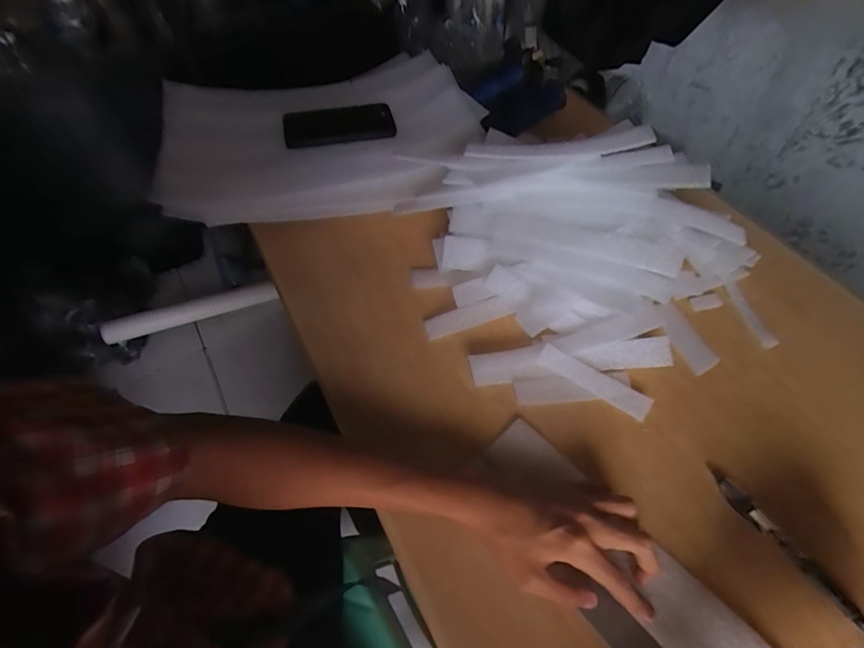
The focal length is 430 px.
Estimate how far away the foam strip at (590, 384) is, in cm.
43.3
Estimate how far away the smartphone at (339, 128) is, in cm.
60.6
